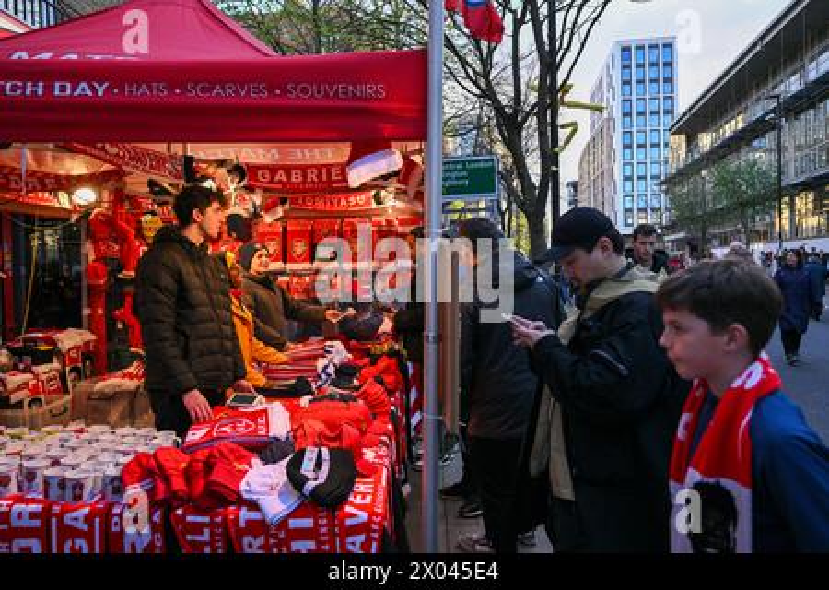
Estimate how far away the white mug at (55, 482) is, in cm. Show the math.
Opposite edges: (53, 467), (53, 501)
Physical size ≈ 13.7 cm
Size in the image = 501 − 467 = 34 px
Focal length ≈ 700 px
Depth = focal length × physical size ÷ size in the image = 700 × 13.7 ÷ 34 = 282.1 cm
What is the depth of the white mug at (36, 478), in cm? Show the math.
Opposite edges: (34, 459), (34, 497)
Physical size ≈ 15.6 cm
Size in the image = 497 − 459 = 38 px
Depth = focal length × physical size ÷ size in the image = 700 × 15.6 ÷ 38 = 287.4 cm
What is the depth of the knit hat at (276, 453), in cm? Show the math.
Opposite edges: (258, 455), (294, 447)
Physical size ≈ 15.8 cm
Size in the image = √((294 − 258)² + (455 − 447)²) = 37 px
Depth = focal length × physical size ÷ size in the image = 700 × 15.8 ÷ 37 = 298.9 cm
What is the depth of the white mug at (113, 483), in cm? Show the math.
Opposite edges: (110, 467), (113, 501)
Physical size ≈ 13.9 cm
Size in the image = √((113 − 110)² + (501 − 467)²) = 34 px
Depth = focal length × physical size ÷ size in the image = 700 × 13.9 ÷ 34 = 286.2 cm
